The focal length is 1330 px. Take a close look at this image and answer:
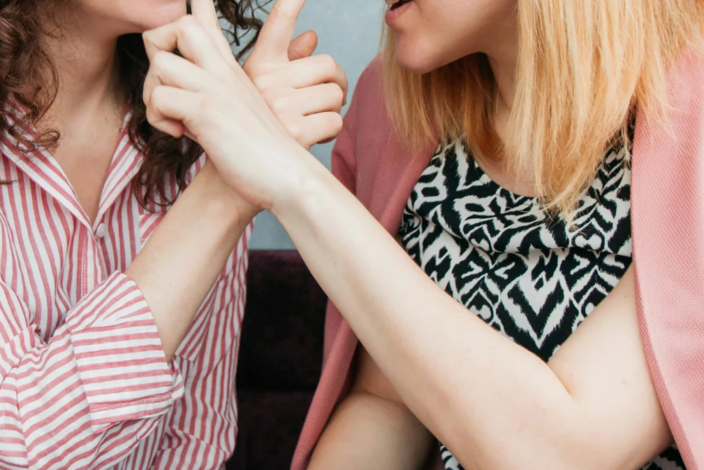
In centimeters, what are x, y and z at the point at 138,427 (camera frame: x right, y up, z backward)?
(-19, -18, -121)

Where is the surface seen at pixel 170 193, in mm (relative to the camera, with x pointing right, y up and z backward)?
(-206, 47, -1492)

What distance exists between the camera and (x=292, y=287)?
169cm

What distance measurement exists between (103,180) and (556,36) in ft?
1.71

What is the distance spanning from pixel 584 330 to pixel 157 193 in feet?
1.72

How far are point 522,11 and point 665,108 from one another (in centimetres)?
16

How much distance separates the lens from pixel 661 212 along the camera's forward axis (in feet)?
3.96

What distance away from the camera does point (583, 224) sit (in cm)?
130

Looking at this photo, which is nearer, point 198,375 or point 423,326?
point 423,326

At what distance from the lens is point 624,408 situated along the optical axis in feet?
3.74

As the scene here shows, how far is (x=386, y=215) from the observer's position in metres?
1.46

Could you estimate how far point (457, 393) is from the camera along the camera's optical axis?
110cm

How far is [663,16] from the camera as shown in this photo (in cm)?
130

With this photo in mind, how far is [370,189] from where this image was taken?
1558 mm

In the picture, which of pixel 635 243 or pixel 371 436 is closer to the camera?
pixel 635 243

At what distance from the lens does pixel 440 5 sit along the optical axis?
51.9 inches

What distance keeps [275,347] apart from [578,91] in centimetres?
61

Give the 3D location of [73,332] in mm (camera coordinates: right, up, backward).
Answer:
(-245, -86, -1163)

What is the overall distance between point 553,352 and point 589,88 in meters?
0.25

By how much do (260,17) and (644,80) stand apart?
0.79 meters
